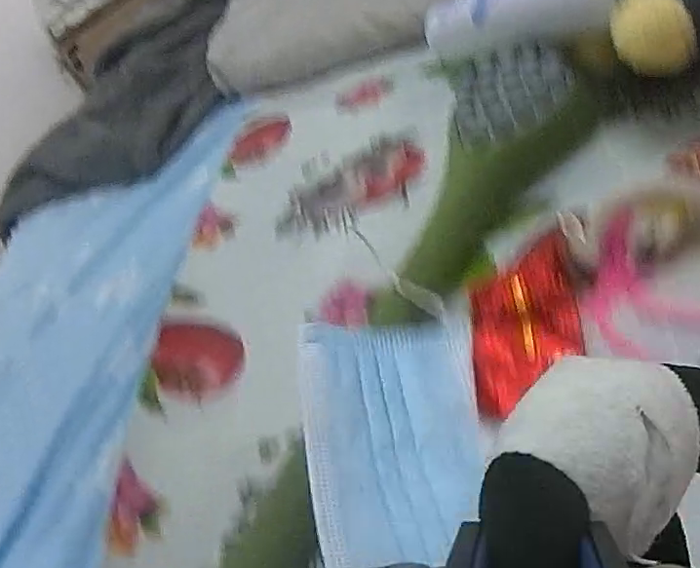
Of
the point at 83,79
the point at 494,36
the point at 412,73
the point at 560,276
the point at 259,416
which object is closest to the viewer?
the point at 560,276

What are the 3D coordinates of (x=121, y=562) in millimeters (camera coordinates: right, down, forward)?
(-125, 137, 343)

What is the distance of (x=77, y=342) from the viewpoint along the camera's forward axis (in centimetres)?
60.4

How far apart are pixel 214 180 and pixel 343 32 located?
188 millimetres

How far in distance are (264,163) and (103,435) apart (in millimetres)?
270

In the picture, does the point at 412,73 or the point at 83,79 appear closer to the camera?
the point at 412,73

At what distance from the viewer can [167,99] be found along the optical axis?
815 millimetres

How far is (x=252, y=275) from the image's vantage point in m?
0.528

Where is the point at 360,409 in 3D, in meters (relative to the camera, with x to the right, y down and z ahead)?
(0.004, 0.062, 0.360)

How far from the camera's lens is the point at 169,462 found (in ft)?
1.336

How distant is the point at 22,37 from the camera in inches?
65.66

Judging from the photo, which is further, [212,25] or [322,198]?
[212,25]

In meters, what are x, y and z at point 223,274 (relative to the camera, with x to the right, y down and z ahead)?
(-0.094, -0.008, 0.533)

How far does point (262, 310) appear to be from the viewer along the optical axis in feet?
1.624

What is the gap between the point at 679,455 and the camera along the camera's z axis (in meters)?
0.130

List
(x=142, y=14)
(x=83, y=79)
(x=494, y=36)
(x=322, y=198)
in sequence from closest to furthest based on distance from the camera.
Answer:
(x=494, y=36), (x=322, y=198), (x=142, y=14), (x=83, y=79)

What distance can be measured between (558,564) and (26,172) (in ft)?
3.209

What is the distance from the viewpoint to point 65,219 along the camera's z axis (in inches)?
32.76

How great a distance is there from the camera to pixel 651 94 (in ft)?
1.492

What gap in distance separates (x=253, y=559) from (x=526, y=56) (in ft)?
1.164

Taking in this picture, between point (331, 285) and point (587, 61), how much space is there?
22.6 cm

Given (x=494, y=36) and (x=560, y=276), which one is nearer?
(x=560, y=276)

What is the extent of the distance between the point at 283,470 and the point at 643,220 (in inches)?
8.70
